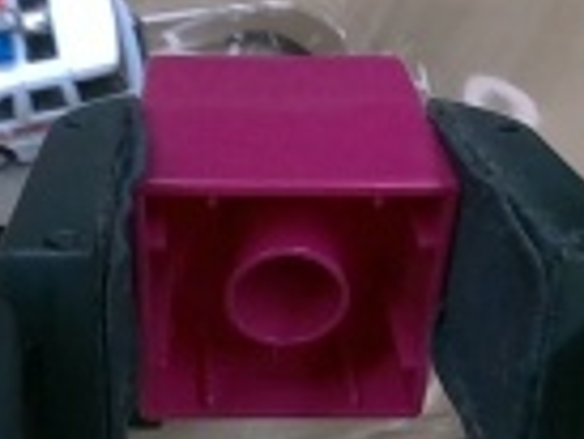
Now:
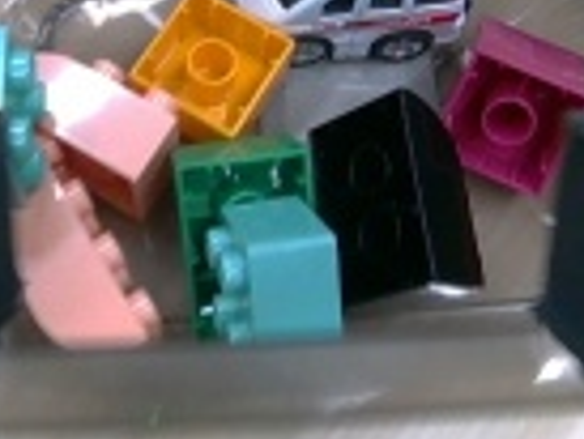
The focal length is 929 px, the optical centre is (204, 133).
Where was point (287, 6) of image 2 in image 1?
out of view
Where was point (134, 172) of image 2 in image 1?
out of view
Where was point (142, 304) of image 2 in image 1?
out of view
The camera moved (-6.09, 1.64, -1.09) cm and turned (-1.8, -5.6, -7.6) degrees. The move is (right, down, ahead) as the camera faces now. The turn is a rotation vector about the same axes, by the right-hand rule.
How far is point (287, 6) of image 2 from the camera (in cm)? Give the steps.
In image 1: out of view, so can't triangulate
Depth by eye ~ 24.3 cm
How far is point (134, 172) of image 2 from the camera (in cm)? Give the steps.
In image 1: out of view, so can't triangulate
Depth by eye ~ 21.9 cm
